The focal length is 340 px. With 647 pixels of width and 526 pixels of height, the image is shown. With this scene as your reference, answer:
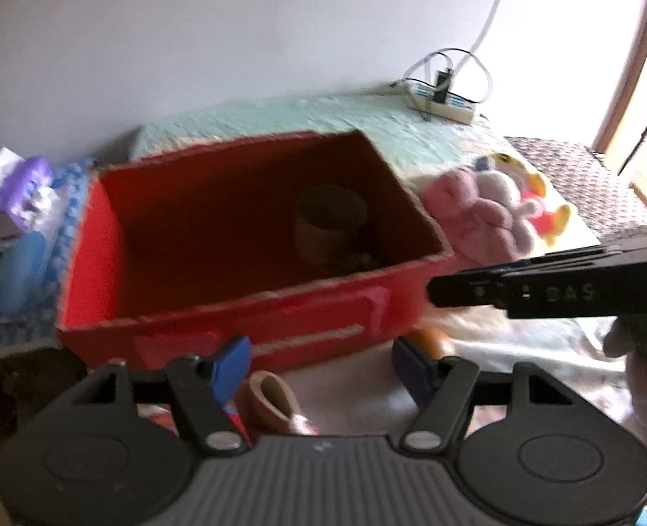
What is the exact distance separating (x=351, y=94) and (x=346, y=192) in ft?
1.485

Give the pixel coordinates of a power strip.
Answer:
(438, 108)

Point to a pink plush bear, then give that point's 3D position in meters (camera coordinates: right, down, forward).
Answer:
[464, 216], at (0.157, -0.051, 0.355)

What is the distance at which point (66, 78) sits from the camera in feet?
1.523

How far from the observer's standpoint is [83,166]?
0.528 meters

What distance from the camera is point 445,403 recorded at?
7.5 cm

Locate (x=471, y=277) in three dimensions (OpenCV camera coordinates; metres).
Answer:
(0.096, 0.009, 0.206)

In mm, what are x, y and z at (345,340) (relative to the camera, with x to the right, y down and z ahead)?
(20, 70, 301)

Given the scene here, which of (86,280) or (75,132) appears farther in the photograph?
(75,132)

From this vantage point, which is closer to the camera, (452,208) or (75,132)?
(452,208)

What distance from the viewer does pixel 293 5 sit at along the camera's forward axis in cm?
52.7

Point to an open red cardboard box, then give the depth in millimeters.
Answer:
(242,321), 225 millimeters

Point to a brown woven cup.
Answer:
(330, 220)

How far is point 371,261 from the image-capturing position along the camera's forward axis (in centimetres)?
35.3

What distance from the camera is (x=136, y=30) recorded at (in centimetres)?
46.1

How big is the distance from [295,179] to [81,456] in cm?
36.7

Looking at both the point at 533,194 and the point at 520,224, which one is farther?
the point at 533,194

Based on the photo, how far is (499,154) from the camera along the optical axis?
440 millimetres

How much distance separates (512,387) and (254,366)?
24.2 centimetres

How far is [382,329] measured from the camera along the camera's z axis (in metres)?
0.308

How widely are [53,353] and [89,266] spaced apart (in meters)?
0.193
